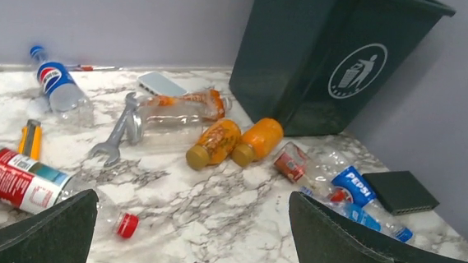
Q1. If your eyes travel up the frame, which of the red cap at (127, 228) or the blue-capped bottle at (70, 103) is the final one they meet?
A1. The blue-capped bottle

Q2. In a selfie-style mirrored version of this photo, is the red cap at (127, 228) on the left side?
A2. No

